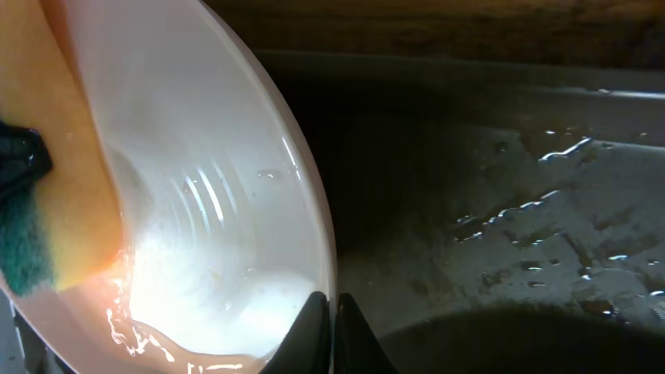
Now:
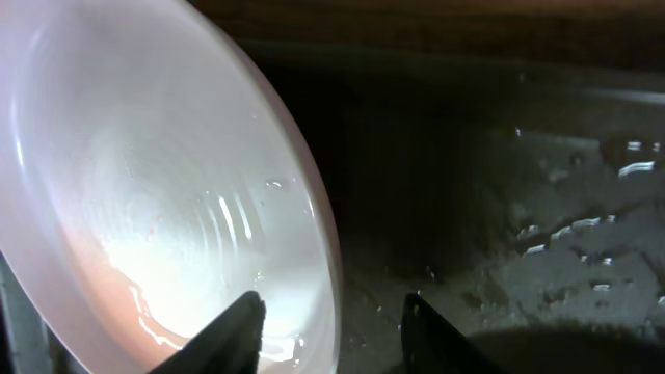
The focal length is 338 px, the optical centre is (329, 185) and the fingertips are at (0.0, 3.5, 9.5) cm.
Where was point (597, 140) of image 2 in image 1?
[518, 130]
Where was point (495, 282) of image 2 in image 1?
[438, 269]
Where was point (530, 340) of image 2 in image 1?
[469, 324]
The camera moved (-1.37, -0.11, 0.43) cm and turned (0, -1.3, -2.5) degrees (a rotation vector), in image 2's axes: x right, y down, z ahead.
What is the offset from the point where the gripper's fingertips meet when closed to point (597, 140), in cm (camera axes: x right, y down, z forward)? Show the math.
Match in image 1: (518, 130)
Lens distortion: small
Without the rotation = (518, 130) rotated by (0, 1.3, 2.5) degrees = (530, 138)
Shift in x = 530 − 597 = -67 px
Pixels from centre = 530 − 329 = 201 px
Depth = (focal length × move right − pixels from centre × move ahead) / shift = (338 × (-1.37) − 201 × 0.43) / (-67) = (-463.06 − 86.43) / (-67) = -549.49 / (-67) = 8.2 cm
Right of the camera = (x − centre x) × depth / focal length = (597 − 329) × 8.2 / 338 = 6.5 cm
Down from the camera = (y − centre y) × depth / focal length = (140 − 185) × 8.2 / 338 = -1.1 cm
From the fingertips = (right, down, depth) − fingertips = (6.5, -1.1, 8.2) − (0.0, 3.5, 9.5) = (6.5, -4.6, -1.3) cm
Is that point where the fingertips would close? no
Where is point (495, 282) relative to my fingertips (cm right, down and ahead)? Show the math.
Match in image 1: (438, 269)
Lens distortion: small
Without the rotation = (438, 269) rotated by (0, 1.3, 2.5) degrees = (443, 275)
Shift in x = 443 − 495 = -52 px
Pixels from centre = 443 − 329 = 114 px
Depth = (focal length × move right − pixels from centre × move ahead) / shift = (338 × (-1.37) − 114 × 0.43) / (-52) = (-463.06 − 49.02) / (-52) = -512.08 / (-52) = 9.8 cm
Right of the camera = (x − centre x) × depth / focal length = (495 − 329) × 9.8 / 338 = 4.8 cm
Down from the camera = (y − centre y) × depth / focal length = (282 − 185) × 9.8 / 338 = 2.8 cm
From the fingertips = (right, down, depth) − fingertips = (4.8, 2.8, 9.8) − (0.0, 3.5, 9.5) = (4.8, -0.7, 0.3) cm
Is that point where the fingertips would close? maybe
